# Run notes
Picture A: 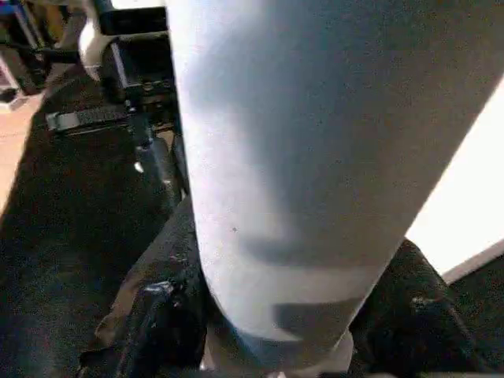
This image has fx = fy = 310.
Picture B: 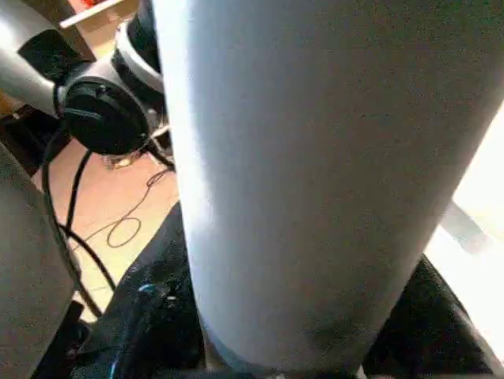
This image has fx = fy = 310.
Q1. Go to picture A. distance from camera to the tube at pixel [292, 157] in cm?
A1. approximately 4.6 cm

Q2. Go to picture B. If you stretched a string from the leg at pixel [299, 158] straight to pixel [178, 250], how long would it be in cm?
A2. approximately 5.2 cm

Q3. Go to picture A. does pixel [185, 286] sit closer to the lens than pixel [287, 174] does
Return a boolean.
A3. false

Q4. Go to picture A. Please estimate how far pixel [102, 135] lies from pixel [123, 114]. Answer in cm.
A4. approximately 2.8 cm

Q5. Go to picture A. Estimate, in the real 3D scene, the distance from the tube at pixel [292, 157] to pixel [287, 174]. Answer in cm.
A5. approximately 0.3 cm

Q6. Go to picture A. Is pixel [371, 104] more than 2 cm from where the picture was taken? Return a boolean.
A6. true

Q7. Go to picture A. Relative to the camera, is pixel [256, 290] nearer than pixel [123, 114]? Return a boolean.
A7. true

